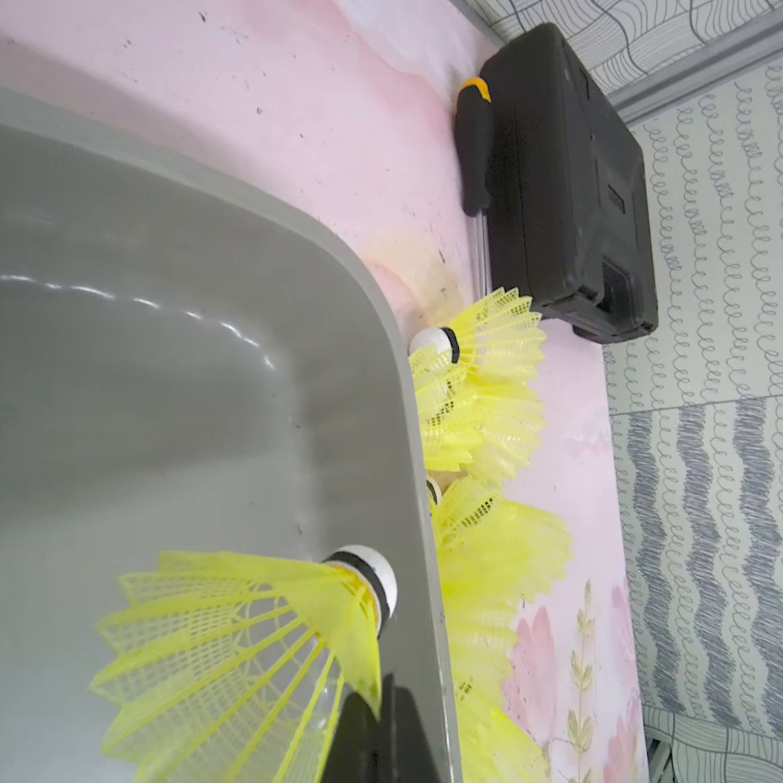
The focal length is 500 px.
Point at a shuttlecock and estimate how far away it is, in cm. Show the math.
Location: (494, 338)
Endpoints: (419, 333), (545, 337)
Apparent span = sqrt((545 - 419)**2 + (337 - 333)**2) = 126 px
True span ~ 7.9 cm
Depth = focal length * true span / apparent span = 500 * 7.9 / 126 = 31.3 cm
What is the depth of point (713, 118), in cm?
55.2
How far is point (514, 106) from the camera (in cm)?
36.8
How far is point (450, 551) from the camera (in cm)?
27.9
